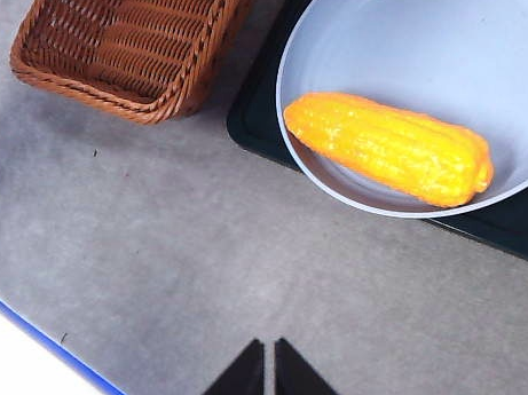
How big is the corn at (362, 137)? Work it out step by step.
Actual span ≈ 13.4 cm
Edges: (284, 111), (490, 180)
Span in the image = √((490 − 284)² + (180 − 111)²) = 217 px
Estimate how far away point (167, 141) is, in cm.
42.1
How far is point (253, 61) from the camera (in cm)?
40.5
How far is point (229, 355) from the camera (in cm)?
35.1
